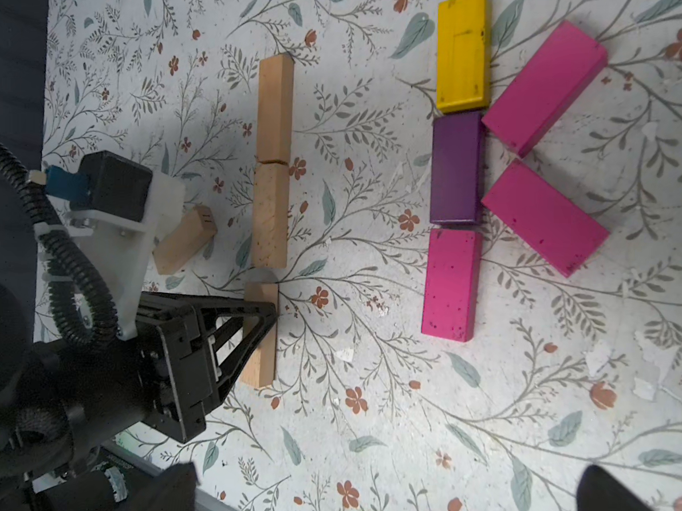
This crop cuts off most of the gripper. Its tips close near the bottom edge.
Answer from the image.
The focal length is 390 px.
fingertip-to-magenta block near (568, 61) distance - 0.203 m
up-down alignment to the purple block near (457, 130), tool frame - up by 0.055 m
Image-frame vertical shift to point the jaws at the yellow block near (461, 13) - up
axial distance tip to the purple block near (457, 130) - 0.172 m
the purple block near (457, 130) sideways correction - right by 0.038 m
